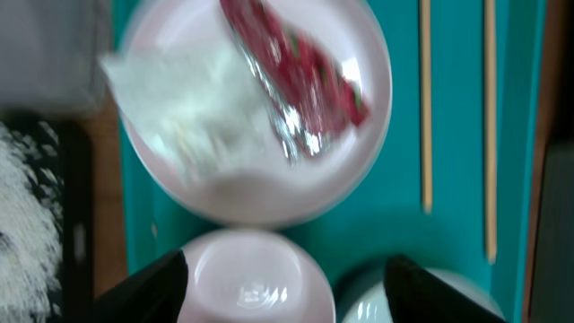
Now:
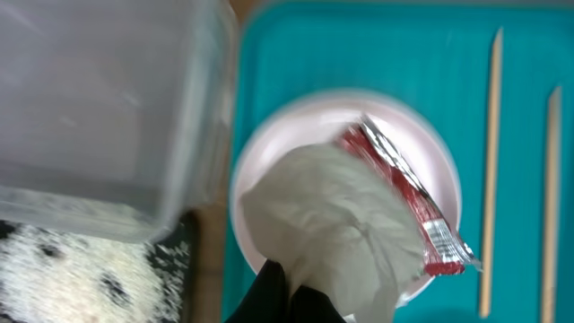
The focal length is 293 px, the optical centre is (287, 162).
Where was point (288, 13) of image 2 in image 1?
out of view
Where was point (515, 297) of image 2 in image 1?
[459, 185]
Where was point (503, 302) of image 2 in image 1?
[448, 193]
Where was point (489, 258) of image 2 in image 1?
[430, 144]
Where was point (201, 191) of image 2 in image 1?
[82, 93]
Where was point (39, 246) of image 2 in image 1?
out of view
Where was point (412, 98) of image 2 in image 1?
out of view
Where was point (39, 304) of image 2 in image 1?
out of view
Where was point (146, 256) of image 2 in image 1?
[22, 185]
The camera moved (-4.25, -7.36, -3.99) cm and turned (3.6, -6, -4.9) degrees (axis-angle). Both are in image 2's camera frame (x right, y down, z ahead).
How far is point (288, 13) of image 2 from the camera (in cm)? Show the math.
Match in image 1: out of view, so can't triangulate
Estimated depth ≈ 24.9 cm
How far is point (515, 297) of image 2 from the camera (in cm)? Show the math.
Match in image 1: (459, 185)
Lens distortion: small
Without the rotation = (459, 185) rotated by (-3.6, 6, 4.9) degrees = (501, 223)
Disparity in y = 223 - 297 = -74 px
Pixels from centre = 223 - 162 = 61 px
Depth = (focal length · move down - pixels from centre · move ahead) / disparity = (293 · (-7.36) - 61 · (-3.99)) / (-74) = (-2156.48 - (-243.39)) / (-74) = -1913.09 / (-74) = 25.9 cm
